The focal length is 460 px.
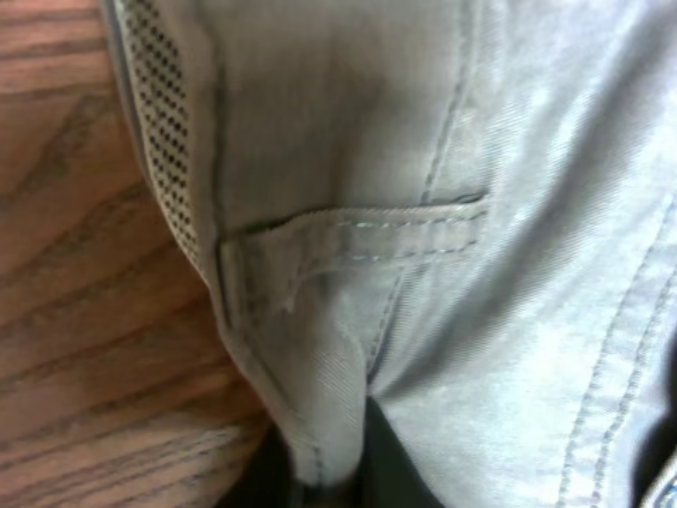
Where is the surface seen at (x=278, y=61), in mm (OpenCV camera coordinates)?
(-12, -37, 89)

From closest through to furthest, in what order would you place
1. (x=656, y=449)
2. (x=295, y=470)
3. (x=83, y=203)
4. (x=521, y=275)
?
(x=295, y=470)
(x=83, y=203)
(x=521, y=275)
(x=656, y=449)

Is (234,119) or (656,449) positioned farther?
(656,449)

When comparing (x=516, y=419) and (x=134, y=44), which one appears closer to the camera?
(x=134, y=44)

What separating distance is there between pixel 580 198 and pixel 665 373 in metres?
0.061

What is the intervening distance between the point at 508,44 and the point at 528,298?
0.058 metres

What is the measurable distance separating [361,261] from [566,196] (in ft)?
0.170

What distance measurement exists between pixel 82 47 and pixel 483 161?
0.271 ft

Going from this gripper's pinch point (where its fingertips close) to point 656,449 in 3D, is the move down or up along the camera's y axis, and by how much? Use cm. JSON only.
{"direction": "down", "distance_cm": 2.3}

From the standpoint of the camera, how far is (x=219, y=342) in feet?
0.320

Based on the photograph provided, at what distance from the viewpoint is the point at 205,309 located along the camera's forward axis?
0.313ft

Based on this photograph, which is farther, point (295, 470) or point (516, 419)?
point (516, 419)

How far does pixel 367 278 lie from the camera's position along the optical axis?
10.0 cm

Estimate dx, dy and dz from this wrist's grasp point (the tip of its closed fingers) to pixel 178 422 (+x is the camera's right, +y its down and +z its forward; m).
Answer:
(-0.034, 0.003, 0.005)

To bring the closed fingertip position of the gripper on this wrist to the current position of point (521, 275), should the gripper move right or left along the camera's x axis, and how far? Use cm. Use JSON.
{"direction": "right", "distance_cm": 4.5}

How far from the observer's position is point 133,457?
100 mm

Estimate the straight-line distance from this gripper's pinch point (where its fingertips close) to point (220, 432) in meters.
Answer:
0.026

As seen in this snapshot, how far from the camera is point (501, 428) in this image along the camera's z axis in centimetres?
11.9

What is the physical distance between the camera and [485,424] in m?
0.117

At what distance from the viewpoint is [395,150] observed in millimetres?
97

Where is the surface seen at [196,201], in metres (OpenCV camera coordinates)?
(-0.028, -0.010, 0.090)

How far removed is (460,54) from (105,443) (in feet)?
0.368

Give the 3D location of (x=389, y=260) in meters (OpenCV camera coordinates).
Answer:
(0.011, 0.001, 0.100)

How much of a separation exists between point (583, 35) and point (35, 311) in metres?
0.128

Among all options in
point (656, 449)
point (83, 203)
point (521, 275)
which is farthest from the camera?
point (656, 449)

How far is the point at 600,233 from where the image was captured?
0.111 m

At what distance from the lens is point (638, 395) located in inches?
5.03
